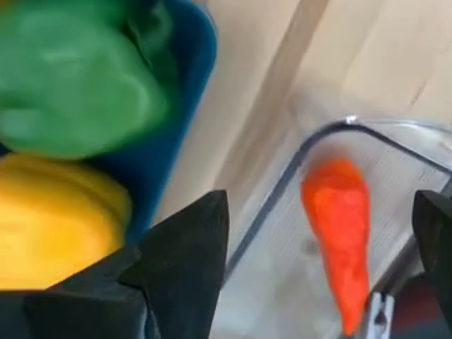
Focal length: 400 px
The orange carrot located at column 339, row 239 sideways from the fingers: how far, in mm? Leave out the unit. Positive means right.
+24

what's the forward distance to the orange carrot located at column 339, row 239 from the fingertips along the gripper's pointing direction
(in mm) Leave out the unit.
120

